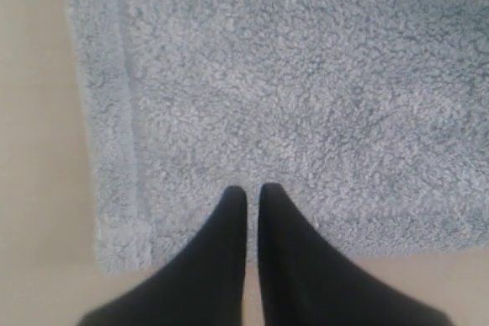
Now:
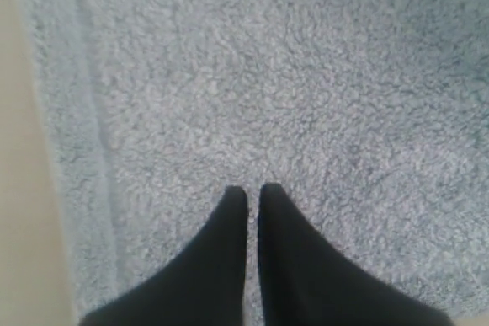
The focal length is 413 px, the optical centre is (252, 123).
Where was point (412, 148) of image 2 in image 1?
[411, 92]
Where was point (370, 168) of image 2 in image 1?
[371, 109]
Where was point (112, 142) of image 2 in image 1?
[136, 71]
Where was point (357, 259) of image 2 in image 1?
[353, 193]
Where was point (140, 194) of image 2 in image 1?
[161, 121]
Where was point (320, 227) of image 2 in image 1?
[321, 161]
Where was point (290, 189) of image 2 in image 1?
[297, 125]
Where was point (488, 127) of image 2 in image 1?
[482, 76]
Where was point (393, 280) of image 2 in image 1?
[385, 216]
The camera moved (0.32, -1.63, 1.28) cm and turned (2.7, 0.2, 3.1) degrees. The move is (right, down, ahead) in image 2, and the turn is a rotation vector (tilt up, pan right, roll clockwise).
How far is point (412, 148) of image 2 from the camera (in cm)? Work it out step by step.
Match in image 1: (411, 92)
Lens distortion: small
Corrected for the turn = (411, 92) rotated by (-2.7, -0.2, -3.1) degrees = (408, 103)
Parallax in y = 103 − 148 = -45 px
Pixels from centre = 103 − 123 = -20 px
Depth = (focal length × move down − pixels from centre × move ahead) / parallax = (413 × (-1.63) − (-20) × 1.28) / (-45) = (-673.19 − (-25.6)) / (-45) = -647.59 / (-45) = 14.4 cm
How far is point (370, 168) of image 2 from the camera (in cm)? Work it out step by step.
Match in image 1: (371, 109)
Lens distortion: small
Corrected for the turn = (371, 109) rotated by (-2.7, -0.2, -3.1) degrees = (369, 122)
Parallax in y = 122 − 168 = -46 px
Pixels from centre = 122 − 123 = -1 px
Depth = (focal length × move down − pixels from centre × move ahead) / parallax = (413 × (-1.63) − (-1) × 1.28) / (-46) = (-673.19 − (-1.28)) / (-46) = -671.91 / (-46) = 14.6 cm
